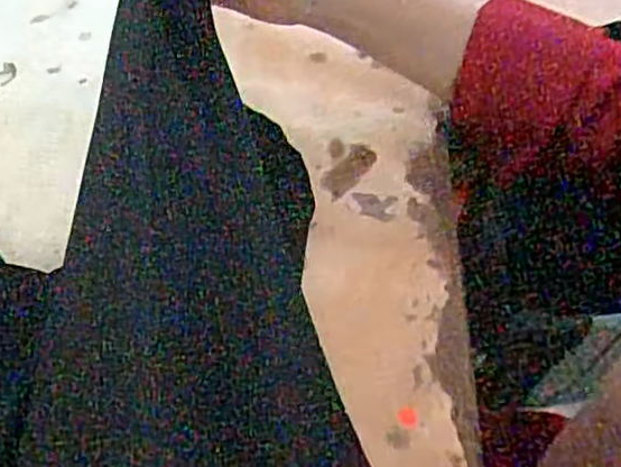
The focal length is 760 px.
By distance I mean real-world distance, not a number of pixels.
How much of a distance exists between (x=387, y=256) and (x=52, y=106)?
0.230 metres

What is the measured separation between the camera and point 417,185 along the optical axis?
0.468 metres

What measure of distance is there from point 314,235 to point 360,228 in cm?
2.8

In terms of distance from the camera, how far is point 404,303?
42.0 centimetres

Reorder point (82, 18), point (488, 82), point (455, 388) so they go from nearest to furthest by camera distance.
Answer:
point (455, 388)
point (488, 82)
point (82, 18)

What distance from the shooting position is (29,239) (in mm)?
418

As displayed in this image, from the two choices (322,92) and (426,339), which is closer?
(426,339)

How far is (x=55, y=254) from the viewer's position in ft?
1.360

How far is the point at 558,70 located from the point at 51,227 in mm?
302

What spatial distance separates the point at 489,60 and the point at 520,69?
18 millimetres

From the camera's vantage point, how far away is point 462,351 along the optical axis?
16.09 inches

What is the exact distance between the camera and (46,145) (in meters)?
0.453

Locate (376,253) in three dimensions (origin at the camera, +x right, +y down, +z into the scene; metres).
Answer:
(0.034, 0.009, 0.438)

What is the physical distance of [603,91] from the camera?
44.8 centimetres

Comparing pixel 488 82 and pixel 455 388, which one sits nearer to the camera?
pixel 455 388

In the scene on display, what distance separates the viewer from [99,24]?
518mm

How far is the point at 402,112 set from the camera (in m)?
0.501

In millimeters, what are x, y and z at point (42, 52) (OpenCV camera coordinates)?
(-187, -126, 500)

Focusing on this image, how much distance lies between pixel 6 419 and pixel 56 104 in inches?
8.24

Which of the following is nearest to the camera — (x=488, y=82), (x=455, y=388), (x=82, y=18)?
(x=455, y=388)

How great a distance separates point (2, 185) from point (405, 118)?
10.06 inches

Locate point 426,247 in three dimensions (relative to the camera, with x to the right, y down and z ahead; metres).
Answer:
(0.061, 0.006, 0.442)

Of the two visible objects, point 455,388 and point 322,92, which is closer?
point 455,388
